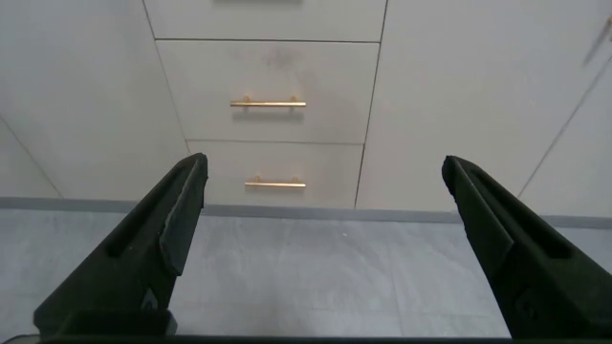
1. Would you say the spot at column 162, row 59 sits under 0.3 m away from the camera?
no
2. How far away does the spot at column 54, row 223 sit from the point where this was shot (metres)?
1.010
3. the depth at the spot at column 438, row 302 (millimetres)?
783
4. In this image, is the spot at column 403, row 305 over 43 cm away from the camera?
yes
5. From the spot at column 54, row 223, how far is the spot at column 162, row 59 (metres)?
0.758
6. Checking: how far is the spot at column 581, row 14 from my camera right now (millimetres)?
550
